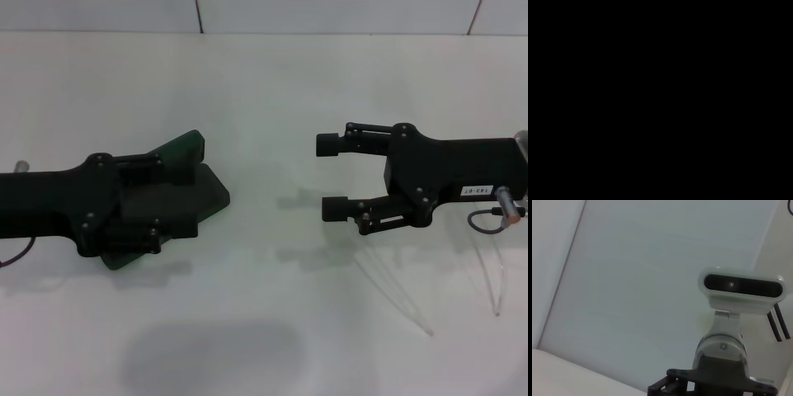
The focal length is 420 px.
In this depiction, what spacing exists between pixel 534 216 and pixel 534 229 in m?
0.027

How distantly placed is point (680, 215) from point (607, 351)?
335 millimetres

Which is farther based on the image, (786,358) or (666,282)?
(786,358)

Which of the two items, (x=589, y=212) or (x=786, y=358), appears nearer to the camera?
(x=589, y=212)

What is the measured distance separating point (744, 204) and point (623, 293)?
0.313m

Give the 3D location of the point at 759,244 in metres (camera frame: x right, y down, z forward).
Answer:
(0.195, -0.107, 0.858)

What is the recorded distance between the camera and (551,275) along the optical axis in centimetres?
90.9

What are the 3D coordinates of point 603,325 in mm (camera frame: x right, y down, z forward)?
(-130, 60, 938)

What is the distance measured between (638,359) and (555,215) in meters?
0.349

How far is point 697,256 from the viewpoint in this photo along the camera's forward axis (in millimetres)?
883

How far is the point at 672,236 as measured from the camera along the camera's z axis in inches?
35.04

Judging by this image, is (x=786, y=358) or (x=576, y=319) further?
(x=786, y=358)

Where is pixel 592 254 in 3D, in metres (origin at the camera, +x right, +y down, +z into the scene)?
(-0.153, -0.096, 0.928)

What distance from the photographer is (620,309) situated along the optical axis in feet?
3.040

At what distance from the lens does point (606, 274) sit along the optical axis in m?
0.925

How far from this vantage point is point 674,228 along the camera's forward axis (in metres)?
0.888

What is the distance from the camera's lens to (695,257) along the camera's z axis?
34.77 inches

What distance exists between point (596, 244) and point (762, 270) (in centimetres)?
98.2

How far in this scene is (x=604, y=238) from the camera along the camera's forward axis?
0.920 m

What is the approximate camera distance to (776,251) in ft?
5.671

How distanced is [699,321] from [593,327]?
0.779 ft
